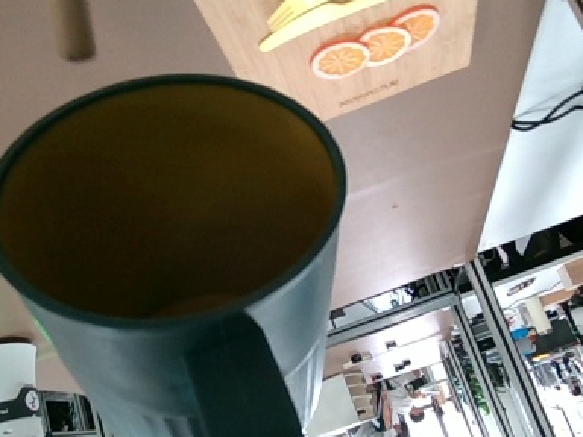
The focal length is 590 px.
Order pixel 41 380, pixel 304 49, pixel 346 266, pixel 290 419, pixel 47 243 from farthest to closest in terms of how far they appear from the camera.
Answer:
pixel 41 380 → pixel 346 266 → pixel 304 49 → pixel 47 243 → pixel 290 419

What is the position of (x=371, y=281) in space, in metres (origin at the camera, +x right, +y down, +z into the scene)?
(0.211, 0.168, 1.546)

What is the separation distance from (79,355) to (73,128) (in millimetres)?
63

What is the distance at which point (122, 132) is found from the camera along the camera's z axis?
16.8 cm

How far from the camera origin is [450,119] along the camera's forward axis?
822 millimetres

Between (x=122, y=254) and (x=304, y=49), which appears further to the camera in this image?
(x=304, y=49)

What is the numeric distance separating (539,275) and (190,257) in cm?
238.1

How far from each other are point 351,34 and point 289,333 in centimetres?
48.1

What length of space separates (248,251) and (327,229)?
7.6 cm

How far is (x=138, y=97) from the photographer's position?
0.538ft

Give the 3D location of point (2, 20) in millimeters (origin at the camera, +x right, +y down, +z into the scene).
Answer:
(-213, -145, 454)

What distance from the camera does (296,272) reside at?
12.2cm

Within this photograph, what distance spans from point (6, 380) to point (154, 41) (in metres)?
0.791

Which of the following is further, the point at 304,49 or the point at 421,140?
the point at 421,140

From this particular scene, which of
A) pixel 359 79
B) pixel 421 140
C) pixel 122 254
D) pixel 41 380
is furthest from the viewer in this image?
pixel 41 380

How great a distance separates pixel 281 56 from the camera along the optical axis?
1.861 ft

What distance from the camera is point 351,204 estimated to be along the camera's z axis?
1002 millimetres

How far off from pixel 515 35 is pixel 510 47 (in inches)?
0.90

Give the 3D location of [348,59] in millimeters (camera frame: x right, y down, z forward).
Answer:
(56, -155, 597)

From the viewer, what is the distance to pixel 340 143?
79.1 centimetres

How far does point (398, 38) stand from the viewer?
0.586 meters

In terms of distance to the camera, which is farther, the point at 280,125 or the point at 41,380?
the point at 41,380

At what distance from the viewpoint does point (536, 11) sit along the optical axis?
0.649 meters
